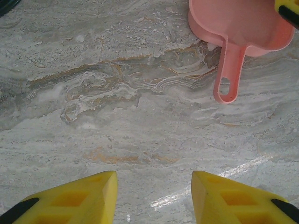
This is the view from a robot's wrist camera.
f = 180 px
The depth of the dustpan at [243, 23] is 25 cm.
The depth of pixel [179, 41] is 25 cm.
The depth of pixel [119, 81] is 24 cm.
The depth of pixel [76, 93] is 24 cm.
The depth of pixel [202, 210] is 7 cm.
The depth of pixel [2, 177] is 23 cm.
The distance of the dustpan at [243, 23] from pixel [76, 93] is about 25 cm.
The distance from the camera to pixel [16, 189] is 23 cm.
